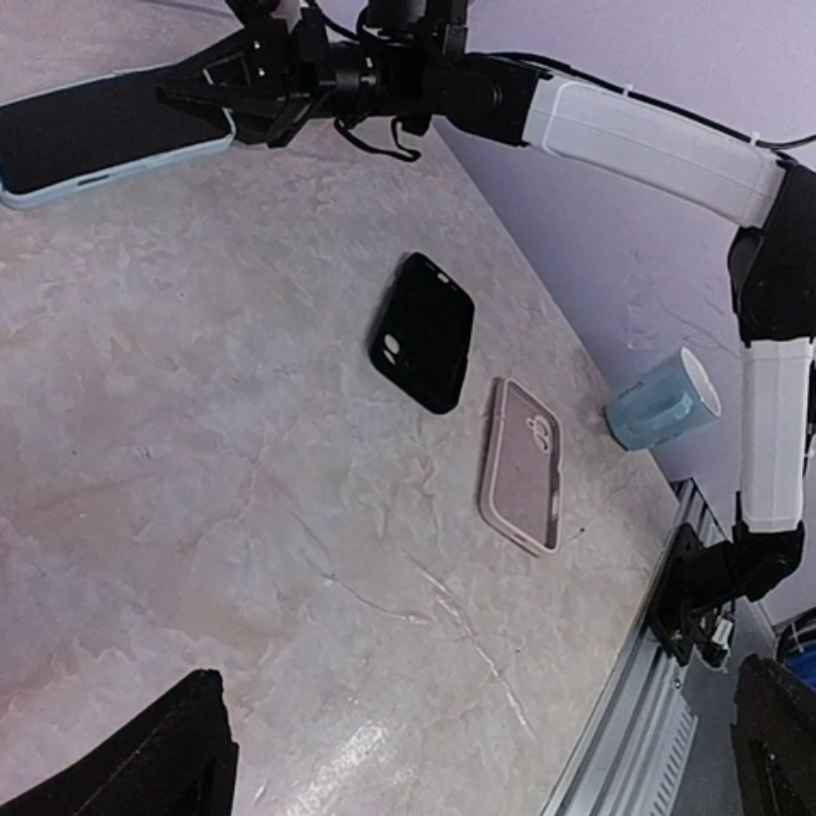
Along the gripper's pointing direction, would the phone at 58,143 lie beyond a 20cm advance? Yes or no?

Yes

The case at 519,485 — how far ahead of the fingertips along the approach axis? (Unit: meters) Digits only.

0.327

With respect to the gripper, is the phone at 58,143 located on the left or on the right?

left

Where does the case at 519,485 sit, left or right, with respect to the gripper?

right

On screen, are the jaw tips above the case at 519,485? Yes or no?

No

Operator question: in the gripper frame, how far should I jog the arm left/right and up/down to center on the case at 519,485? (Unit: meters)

0.035 right / 0.169 down

